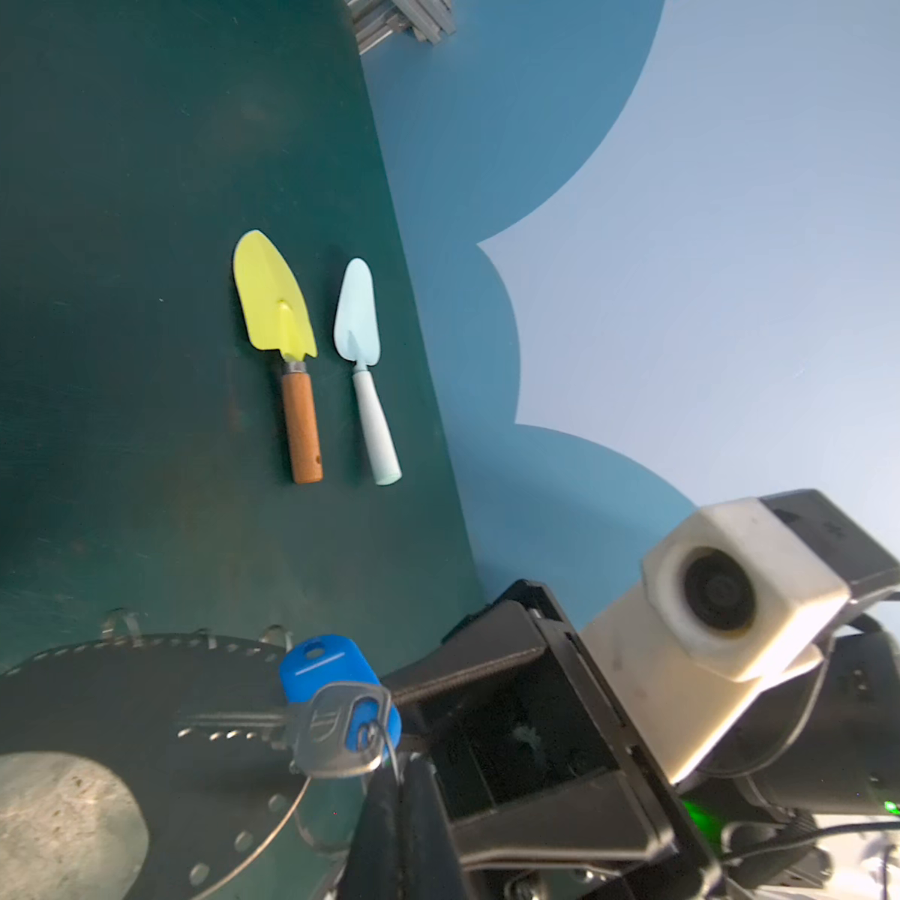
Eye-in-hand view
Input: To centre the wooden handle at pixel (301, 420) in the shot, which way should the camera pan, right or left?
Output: left
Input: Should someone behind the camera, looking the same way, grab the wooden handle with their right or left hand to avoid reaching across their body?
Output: left
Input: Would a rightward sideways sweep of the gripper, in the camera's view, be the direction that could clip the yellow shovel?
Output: no
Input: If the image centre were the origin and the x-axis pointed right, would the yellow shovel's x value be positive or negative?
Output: negative
